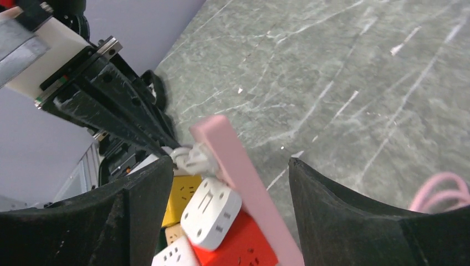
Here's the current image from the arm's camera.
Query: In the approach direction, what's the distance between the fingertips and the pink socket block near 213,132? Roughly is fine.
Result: 50 millimeters forward.
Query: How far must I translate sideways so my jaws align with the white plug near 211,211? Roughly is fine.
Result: Best guess: 19 millimeters to the left.
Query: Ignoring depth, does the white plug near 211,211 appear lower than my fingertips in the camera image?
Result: Yes.
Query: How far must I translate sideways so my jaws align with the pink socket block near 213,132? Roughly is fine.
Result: 17 millimeters to the left, more or less.
